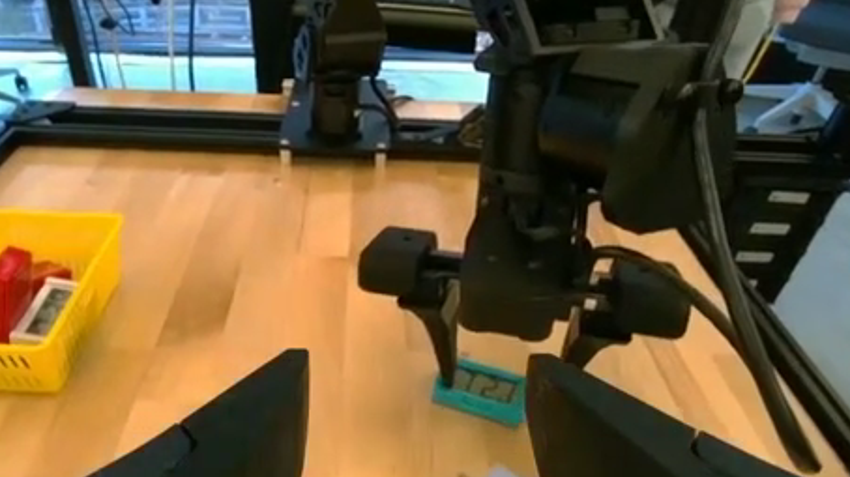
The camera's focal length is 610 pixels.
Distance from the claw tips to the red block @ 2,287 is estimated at 15.6 inches.
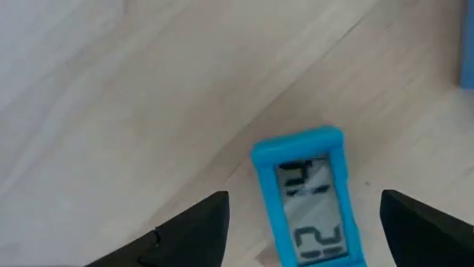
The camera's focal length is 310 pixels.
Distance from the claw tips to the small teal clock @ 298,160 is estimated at 0.7 inches.
